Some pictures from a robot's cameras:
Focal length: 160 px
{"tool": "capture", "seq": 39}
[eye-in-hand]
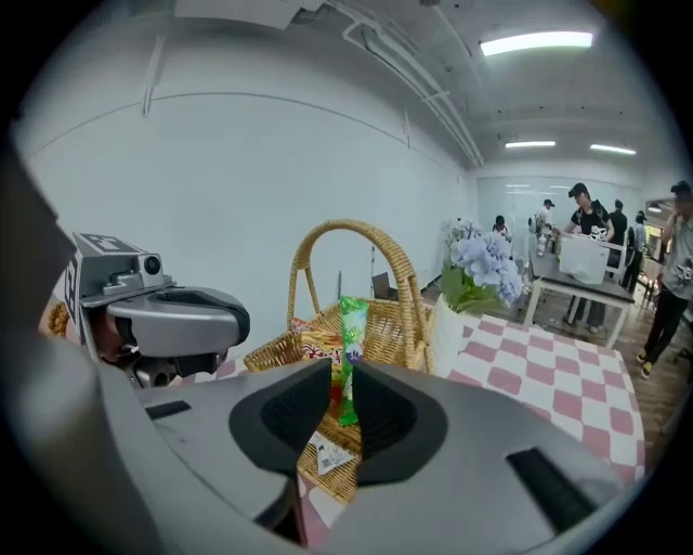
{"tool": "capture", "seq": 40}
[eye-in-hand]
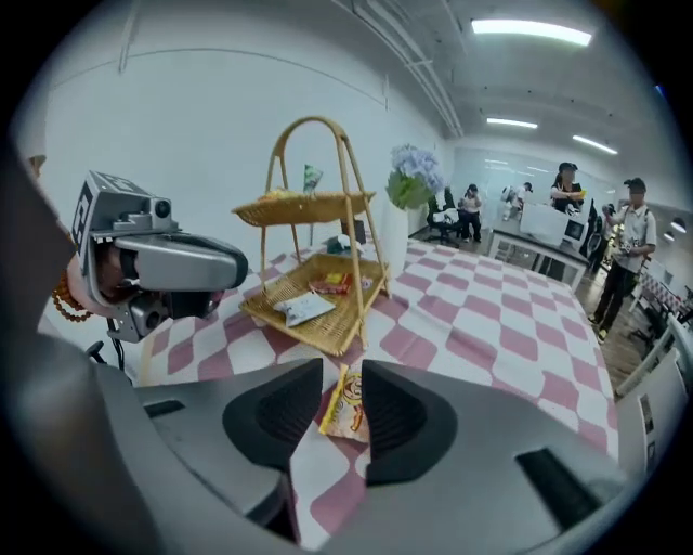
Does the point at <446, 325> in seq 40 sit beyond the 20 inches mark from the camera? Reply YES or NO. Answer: NO.
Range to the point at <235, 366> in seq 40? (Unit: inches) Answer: 8.2 inches.
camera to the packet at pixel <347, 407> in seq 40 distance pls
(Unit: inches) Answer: 6.3 inches.
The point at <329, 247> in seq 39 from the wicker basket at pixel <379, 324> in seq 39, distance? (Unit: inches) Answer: 40.6 inches.
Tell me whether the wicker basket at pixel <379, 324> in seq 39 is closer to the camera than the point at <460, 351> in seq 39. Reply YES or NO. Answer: YES.
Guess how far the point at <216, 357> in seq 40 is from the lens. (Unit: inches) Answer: 8.7 inches.
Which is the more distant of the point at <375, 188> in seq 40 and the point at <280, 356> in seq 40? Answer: The point at <375, 188> in seq 40.
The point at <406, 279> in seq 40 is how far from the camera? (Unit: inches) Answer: 15.9 inches.
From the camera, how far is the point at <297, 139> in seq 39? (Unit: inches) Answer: 35.6 inches.
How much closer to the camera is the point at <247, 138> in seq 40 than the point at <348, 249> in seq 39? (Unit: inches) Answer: 23.2 inches.
